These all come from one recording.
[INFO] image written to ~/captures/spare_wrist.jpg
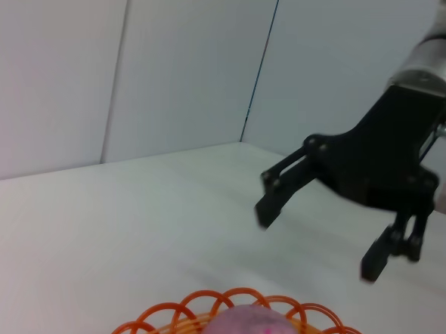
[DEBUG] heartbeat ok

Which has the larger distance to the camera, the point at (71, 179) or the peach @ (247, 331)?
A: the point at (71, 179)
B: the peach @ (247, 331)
A: the point at (71, 179)
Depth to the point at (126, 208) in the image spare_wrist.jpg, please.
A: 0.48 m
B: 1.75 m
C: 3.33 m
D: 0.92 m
A: 0.48 m
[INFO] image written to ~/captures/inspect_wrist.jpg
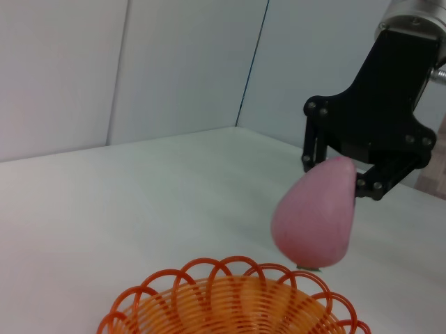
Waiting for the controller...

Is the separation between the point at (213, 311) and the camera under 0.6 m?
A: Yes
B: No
A: Yes
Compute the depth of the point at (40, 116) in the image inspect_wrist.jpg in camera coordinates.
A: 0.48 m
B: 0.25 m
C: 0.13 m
A: 0.48 m
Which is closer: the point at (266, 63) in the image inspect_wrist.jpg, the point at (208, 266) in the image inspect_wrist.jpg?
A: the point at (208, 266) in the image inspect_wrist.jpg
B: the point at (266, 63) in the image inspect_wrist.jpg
A: the point at (208, 266) in the image inspect_wrist.jpg
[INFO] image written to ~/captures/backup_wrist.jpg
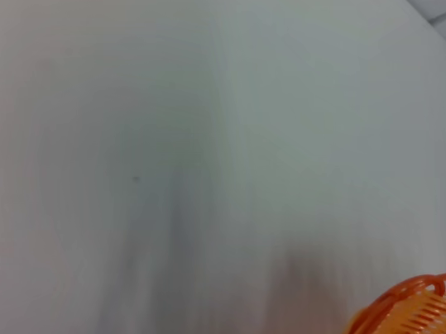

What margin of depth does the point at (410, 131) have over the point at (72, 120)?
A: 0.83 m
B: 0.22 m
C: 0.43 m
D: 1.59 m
B: 0.22 m
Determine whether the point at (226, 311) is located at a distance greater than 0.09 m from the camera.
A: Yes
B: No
A: Yes
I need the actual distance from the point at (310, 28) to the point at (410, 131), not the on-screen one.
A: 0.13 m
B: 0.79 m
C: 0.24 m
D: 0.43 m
A: 0.13 m
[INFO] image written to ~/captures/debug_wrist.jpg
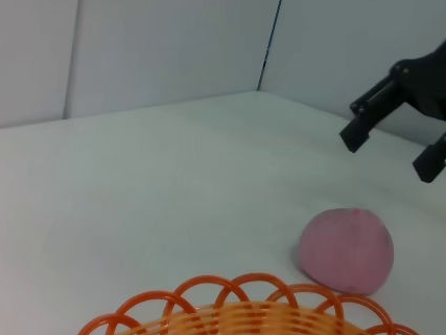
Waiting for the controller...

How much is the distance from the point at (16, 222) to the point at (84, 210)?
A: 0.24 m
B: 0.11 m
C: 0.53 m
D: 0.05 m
D: 0.05 m
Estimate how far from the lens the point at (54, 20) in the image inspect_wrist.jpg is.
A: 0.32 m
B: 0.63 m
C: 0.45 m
C: 0.45 m
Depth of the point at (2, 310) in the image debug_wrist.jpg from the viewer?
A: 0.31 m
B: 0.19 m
A: 0.31 m
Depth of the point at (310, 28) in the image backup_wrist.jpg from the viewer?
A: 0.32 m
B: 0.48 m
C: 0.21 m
A: 0.32 m
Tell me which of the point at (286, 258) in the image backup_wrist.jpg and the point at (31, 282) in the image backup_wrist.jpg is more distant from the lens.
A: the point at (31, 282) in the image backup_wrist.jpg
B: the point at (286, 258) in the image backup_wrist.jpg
B: the point at (286, 258) in the image backup_wrist.jpg
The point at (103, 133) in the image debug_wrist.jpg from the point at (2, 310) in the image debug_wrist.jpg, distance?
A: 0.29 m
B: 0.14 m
A: 0.29 m
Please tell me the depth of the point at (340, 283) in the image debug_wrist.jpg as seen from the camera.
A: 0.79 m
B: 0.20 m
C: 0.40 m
C: 0.40 m
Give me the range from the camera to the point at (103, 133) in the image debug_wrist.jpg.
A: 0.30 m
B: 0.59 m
B: 0.59 m
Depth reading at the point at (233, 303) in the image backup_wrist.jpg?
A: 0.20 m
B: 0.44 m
A: 0.20 m
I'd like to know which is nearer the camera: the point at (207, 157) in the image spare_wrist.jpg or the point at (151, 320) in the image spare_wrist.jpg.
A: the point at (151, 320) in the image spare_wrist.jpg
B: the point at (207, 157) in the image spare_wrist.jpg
A: the point at (151, 320) in the image spare_wrist.jpg
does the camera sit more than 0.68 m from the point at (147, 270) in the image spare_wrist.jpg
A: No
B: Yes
A: No
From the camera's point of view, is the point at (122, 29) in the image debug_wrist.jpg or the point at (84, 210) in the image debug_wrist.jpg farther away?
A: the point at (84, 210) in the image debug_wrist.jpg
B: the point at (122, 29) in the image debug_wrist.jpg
B: the point at (122, 29) in the image debug_wrist.jpg
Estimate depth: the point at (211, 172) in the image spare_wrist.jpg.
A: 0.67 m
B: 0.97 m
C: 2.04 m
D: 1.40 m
A: 0.67 m
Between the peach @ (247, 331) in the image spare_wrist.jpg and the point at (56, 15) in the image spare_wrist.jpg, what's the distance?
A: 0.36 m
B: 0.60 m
A: 0.36 m
